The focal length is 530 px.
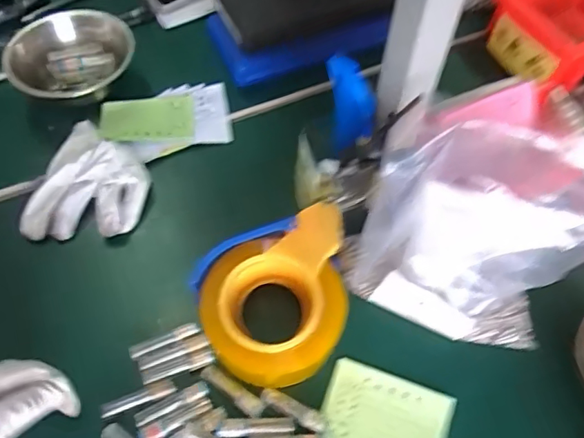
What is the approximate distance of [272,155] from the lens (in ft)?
1.84

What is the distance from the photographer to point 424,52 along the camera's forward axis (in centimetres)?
35.2

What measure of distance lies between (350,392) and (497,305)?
14.6 cm

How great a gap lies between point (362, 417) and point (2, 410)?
0.26 metres

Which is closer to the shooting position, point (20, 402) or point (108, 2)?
point (20, 402)

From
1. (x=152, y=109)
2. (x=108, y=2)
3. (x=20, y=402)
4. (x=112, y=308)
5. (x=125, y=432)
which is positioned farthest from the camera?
(x=108, y=2)

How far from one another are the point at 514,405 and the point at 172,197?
0.39 meters

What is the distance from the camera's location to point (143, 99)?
56.4 cm

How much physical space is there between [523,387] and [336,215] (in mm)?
251

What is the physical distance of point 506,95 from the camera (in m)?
0.50

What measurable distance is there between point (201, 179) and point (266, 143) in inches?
3.19

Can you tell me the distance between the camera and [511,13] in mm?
597

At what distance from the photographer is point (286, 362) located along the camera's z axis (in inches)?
15.87

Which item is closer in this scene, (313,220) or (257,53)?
(313,220)

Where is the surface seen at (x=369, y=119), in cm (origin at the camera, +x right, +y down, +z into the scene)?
(6.2, -7.9, 41.9)

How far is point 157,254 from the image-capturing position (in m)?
0.50

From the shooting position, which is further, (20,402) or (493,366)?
(493,366)

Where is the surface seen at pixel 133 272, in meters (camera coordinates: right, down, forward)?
(-0.147, 0.050, 0.491)

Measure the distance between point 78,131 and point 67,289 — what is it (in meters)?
0.16

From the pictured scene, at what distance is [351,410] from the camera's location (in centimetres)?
42.7

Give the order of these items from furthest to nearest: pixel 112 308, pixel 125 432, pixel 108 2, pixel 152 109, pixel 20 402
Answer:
1. pixel 108 2
2. pixel 152 109
3. pixel 112 308
4. pixel 125 432
5. pixel 20 402

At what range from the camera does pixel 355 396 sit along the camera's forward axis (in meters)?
0.43

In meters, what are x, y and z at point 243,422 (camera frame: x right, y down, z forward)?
(-0.037, 0.156, 0.405)
